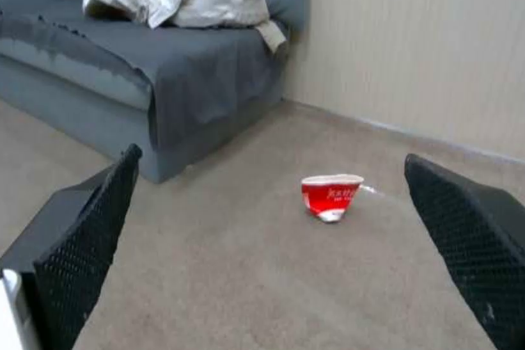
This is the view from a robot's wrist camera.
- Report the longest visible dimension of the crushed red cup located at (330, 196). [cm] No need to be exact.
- Approximately 13 cm.
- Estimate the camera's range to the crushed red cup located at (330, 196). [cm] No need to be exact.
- Approximately 78 cm.
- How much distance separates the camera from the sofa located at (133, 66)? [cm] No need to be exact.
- Approximately 77 cm.
